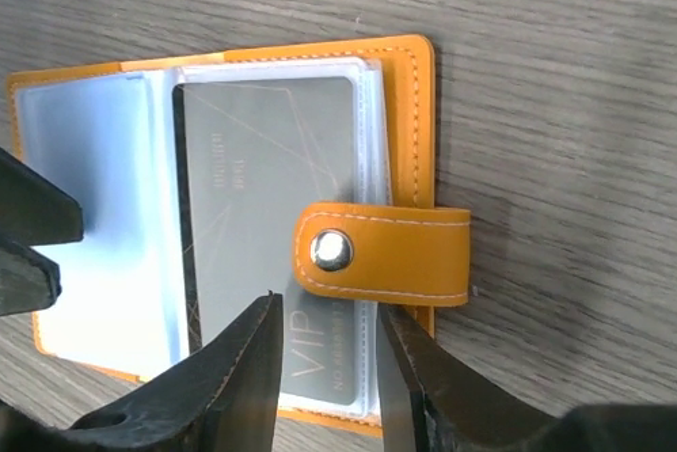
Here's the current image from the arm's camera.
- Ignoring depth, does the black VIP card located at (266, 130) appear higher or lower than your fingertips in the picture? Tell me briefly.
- In the picture, the black VIP card located at (266, 130) appears higher than the fingertips.
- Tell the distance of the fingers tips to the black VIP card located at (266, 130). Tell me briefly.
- My estimate: 5 cm.
